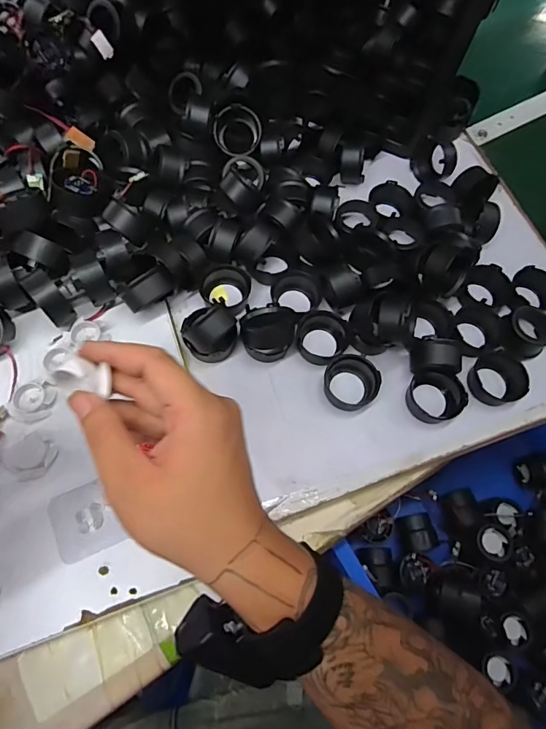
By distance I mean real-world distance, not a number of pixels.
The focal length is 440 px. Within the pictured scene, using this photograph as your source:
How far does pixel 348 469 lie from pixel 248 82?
474 mm

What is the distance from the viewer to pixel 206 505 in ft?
0.761

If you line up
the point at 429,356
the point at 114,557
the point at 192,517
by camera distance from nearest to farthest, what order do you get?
the point at 192,517 < the point at 114,557 < the point at 429,356

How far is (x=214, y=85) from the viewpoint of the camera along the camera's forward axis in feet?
1.799

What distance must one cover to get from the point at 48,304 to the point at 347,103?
0.430 m

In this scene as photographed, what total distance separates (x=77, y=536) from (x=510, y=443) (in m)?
0.645

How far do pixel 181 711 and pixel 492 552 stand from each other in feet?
1.377

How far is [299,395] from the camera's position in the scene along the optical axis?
438 millimetres

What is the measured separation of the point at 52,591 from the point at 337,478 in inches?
9.98

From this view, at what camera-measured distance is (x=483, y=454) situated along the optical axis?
2.381 ft

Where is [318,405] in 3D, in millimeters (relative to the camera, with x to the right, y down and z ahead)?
(45, 41, 435)

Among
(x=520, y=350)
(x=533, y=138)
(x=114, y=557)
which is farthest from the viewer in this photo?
(x=533, y=138)

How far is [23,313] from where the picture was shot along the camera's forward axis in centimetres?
44.0

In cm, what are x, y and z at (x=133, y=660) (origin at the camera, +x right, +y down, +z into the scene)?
(-11.4, 24.2, 35.9)

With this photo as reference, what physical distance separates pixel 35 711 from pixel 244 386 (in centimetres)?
30.5

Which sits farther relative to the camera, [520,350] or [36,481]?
[520,350]

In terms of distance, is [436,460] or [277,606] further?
[436,460]

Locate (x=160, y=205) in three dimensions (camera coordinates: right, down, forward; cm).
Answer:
(-11.8, -16.6, 46.1)

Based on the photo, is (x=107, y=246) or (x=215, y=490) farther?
(x=107, y=246)

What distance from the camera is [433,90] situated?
1.661 ft

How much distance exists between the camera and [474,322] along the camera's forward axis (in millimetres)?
476

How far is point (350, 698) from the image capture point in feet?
0.834

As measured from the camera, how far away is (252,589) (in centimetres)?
24.1
